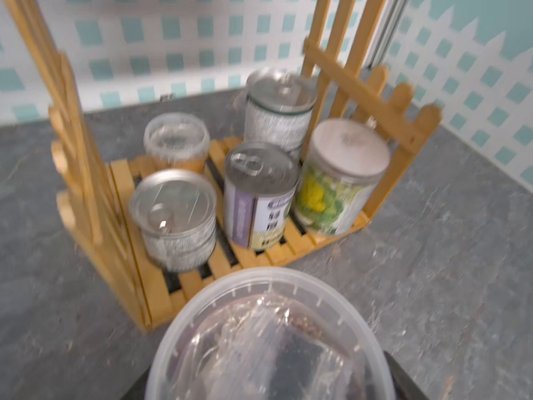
- How much jaw opening does the jar @ (346,163) require? Report lengths in inches. Format: JSON
- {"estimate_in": 3}
- How far away from the viewer does the jar @ (346,163) sit? Report lengths in inches. Format: JSON
- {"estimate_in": 10}
